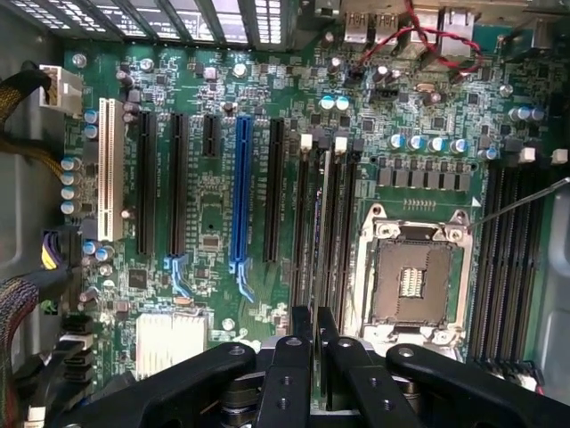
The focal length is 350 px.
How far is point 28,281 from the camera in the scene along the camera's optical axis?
0.525ft

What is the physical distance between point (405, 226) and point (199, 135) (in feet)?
0.48

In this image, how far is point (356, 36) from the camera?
20.4 cm

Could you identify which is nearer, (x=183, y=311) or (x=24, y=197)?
(x=24, y=197)

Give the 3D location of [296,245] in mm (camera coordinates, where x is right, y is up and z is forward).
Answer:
(8, -18, 229)

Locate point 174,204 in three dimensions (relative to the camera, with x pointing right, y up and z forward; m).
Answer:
(-0.070, 0.008, 0.221)

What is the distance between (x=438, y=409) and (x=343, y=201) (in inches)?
5.77

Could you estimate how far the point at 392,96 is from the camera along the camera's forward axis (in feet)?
0.71

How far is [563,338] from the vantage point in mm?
221

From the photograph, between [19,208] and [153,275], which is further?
[153,275]

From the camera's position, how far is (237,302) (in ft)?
0.77

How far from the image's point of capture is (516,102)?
0.740 feet

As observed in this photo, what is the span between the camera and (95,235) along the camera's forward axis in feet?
0.73

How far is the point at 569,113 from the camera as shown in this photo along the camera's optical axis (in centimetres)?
22.6

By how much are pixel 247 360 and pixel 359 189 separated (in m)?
0.15

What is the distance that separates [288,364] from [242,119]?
0.517 feet
